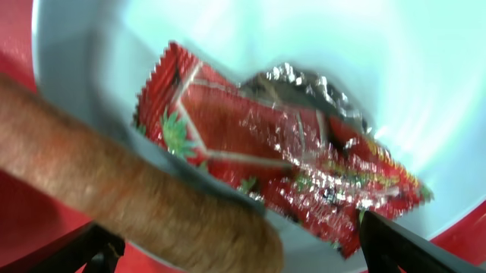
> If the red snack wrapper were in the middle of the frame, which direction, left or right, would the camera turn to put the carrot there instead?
left
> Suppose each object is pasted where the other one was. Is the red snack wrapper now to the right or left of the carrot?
left
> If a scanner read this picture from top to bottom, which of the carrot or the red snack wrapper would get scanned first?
the red snack wrapper
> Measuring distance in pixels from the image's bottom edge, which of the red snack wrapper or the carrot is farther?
the red snack wrapper
